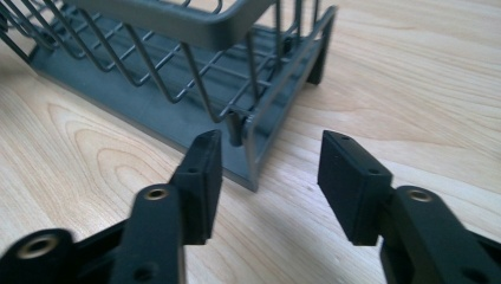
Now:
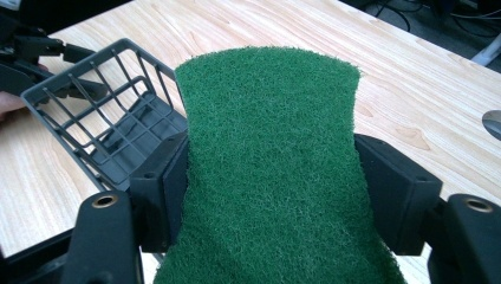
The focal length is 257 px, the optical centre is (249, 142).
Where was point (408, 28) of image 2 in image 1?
out of view
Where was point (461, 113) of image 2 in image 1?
out of view
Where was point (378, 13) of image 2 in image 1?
out of view
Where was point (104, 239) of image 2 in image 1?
on the gripper
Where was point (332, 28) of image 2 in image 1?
out of view
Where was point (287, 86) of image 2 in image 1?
out of view
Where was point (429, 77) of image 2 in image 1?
out of view
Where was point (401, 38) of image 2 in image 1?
out of view
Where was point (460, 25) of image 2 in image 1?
out of view
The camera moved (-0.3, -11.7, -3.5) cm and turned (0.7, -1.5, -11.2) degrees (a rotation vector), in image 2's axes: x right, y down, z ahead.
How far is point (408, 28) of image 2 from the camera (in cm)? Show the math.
In image 1: out of view, so can't triangulate
Depth by eye ≈ 143.5 cm
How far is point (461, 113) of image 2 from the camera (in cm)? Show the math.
In image 1: out of view, so can't triangulate
Depth by eye ≈ 29.8 cm
